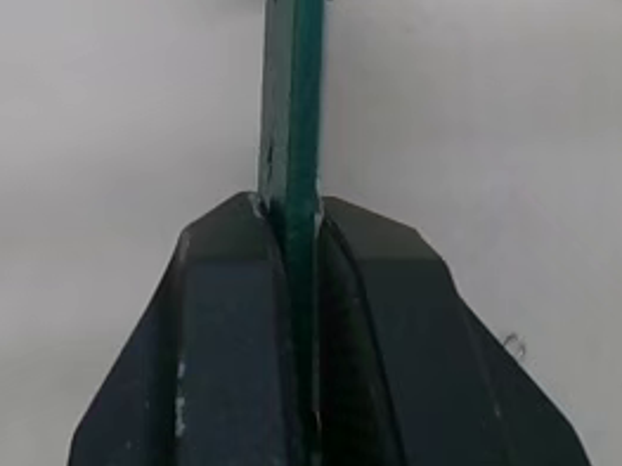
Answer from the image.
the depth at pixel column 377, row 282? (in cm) 7.6 cm
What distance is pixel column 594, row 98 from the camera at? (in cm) 12.6 cm
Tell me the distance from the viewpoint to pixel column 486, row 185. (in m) 0.120 m
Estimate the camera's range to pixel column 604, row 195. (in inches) 4.9 in
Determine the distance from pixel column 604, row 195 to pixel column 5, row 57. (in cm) 16.5 cm
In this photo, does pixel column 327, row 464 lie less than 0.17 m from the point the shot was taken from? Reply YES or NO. YES
